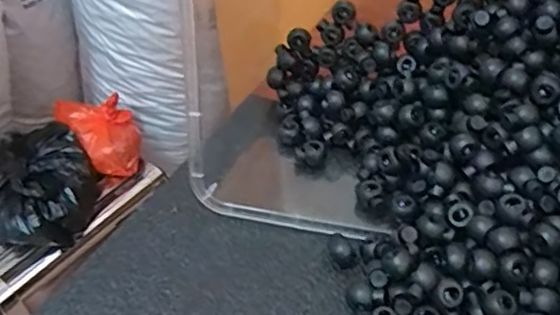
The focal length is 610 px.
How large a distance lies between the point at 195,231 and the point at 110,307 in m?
0.07

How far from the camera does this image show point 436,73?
1.349ft

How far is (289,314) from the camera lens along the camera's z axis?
35.3 cm

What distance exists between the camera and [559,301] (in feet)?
1.04

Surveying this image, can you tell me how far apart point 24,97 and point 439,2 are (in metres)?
0.82

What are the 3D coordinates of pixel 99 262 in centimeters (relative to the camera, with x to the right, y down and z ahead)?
(-11.4, 6.6, 38.3)

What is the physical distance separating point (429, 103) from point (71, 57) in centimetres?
77.5

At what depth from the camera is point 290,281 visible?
1.204 ft

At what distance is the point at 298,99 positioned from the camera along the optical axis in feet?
1.50

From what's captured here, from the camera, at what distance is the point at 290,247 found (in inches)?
15.15

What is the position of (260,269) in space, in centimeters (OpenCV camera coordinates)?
(-1.2, 6.9, 37.4)

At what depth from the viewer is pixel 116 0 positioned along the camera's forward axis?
0.79 meters

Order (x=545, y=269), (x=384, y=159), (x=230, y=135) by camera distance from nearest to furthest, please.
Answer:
(x=545, y=269)
(x=384, y=159)
(x=230, y=135)

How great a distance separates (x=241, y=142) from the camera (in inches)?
17.43

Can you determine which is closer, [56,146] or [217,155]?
[217,155]

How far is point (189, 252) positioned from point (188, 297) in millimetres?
33

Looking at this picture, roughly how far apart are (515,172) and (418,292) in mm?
93

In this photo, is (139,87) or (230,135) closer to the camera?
(230,135)

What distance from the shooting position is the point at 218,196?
1.288 feet

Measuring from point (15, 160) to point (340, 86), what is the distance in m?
0.56

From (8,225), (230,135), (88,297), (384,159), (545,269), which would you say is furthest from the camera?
(8,225)

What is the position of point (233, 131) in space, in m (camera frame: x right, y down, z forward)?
(-0.034, -0.019, 0.449)
